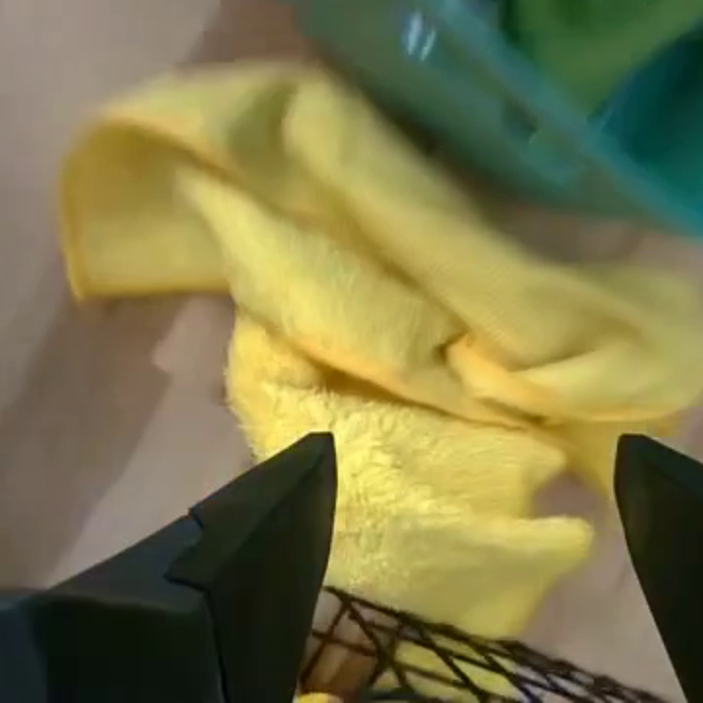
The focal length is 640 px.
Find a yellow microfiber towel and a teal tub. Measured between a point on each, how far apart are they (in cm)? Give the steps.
Yellow microfiber towel: at (475, 358), depth: about 20.9 cm
Teal tub: at (662, 163), depth: about 25.4 cm
Offset across the image: about 11.2 cm
Depth offset = 25.4 - 20.9 = 4.5 cm
Distance = sqrt(offset across the image^2 + depth offset^2) = sqrt(11.2^2 + 4.5^2) = 12.1 cm
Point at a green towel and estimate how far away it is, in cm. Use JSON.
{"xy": [588, 40], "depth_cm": 23.1}
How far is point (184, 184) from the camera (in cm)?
19.3
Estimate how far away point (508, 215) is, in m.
0.260
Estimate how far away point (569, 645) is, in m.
0.313
